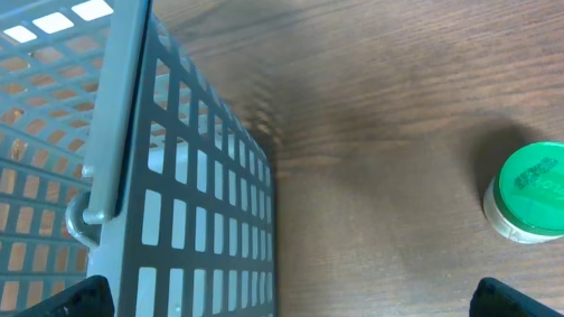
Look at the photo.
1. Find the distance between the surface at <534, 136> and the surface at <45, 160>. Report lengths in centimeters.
49.5 centimeters
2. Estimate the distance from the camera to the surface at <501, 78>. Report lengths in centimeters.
36.1 centimeters
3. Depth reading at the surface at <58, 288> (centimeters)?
38.9 centimeters
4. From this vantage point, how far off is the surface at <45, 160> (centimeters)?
39.2 centimeters
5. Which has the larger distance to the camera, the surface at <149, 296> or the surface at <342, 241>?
The surface at <342, 241>
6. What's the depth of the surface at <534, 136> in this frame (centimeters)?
33.5 centimeters
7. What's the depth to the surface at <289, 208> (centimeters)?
40.0 centimeters
